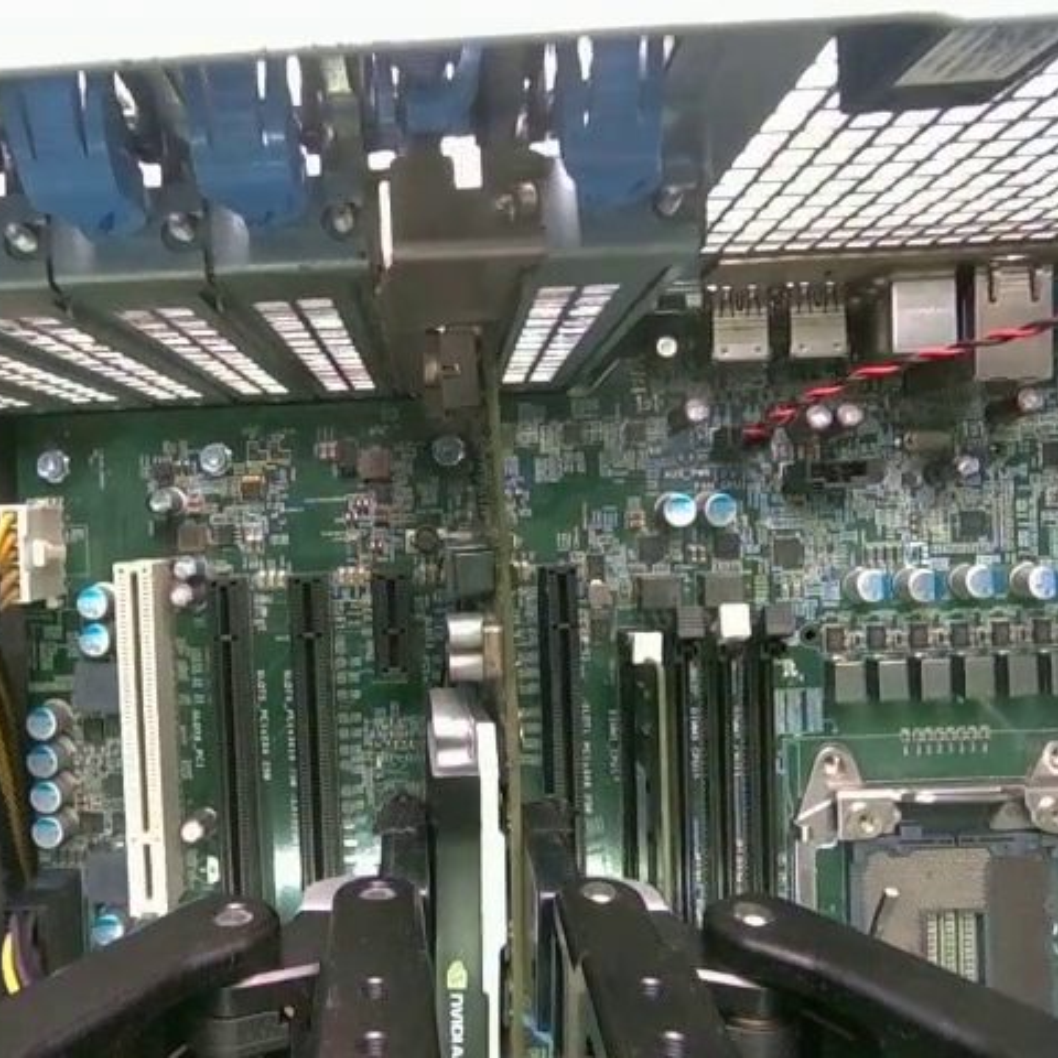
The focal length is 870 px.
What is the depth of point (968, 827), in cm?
21.3
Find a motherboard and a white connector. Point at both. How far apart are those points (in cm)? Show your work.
Motherboard: at (818, 655), depth ~ 21.6 cm
White connector: at (40, 541), depth ~ 20.4 cm
Offset in the image plane ~ 19.1 cm
Depth offset = 21.6 - 20.4 = 1.2 cm
Distance = sqrt(offset in the image plane**2 + depth offset**2) = sqrt(19.1**2 + 1.2**2) = 19.1 cm
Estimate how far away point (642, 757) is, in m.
0.215
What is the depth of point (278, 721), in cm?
22.0
